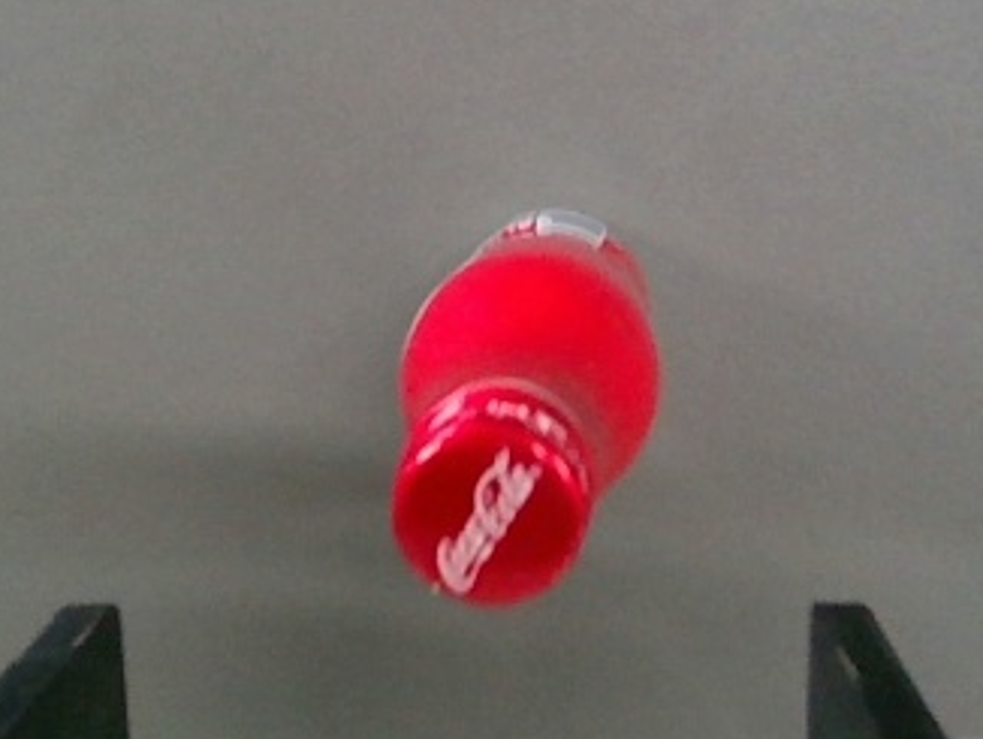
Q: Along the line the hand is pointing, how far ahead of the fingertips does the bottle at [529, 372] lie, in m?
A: 0.016 meters
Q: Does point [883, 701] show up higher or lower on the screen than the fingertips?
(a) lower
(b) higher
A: (a) lower
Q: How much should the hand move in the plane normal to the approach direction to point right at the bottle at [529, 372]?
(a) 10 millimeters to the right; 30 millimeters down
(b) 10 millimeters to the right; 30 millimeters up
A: (b) 10 millimeters to the right; 30 millimeters up
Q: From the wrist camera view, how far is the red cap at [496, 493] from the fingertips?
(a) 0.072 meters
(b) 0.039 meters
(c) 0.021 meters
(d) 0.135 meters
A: (c) 0.021 meters
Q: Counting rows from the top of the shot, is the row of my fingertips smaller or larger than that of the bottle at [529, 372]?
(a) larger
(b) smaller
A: (a) larger
